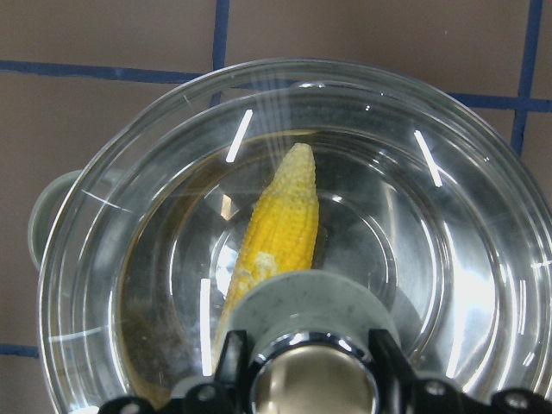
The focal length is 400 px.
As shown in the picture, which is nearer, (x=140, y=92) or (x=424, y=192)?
(x=424, y=192)

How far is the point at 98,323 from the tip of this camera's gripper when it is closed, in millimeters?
113

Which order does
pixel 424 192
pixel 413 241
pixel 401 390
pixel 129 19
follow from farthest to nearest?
pixel 129 19 > pixel 413 241 > pixel 424 192 > pixel 401 390

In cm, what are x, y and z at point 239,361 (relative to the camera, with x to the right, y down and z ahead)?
(-1.4, 5.3, 13.4)

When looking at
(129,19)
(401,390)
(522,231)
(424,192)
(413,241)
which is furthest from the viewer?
(129,19)

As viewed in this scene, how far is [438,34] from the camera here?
1.005 ft

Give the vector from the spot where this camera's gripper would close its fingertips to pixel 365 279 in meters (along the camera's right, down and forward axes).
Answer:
(0.050, -0.006, 0.129)

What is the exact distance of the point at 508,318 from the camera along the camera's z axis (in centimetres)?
21.2

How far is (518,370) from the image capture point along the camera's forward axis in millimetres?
207

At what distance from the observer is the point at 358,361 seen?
0.133 meters

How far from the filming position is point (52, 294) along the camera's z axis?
18.9 centimetres

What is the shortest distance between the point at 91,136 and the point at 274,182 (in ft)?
0.559

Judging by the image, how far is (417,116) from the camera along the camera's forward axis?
0.194m

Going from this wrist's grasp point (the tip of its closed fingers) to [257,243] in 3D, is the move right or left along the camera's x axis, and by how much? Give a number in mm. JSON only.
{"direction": "left", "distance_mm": 25}

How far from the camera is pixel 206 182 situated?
0.811ft

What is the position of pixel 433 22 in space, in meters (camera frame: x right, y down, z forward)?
(0.117, -0.139, 0.305)

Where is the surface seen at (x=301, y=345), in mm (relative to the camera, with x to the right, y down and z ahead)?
(7, 47, 134)

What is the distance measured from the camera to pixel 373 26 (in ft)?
1.004

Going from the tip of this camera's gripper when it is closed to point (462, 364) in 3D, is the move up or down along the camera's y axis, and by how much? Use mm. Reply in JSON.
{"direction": "down", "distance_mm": 35}

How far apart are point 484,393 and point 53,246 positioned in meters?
0.238

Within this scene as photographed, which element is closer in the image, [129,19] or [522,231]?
[522,231]

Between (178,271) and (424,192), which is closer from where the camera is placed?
(424,192)

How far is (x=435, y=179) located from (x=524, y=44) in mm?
178

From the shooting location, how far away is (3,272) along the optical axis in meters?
0.332

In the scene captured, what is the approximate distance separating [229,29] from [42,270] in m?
0.217

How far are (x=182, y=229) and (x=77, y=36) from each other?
0.178m

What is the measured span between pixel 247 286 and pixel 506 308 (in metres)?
0.143
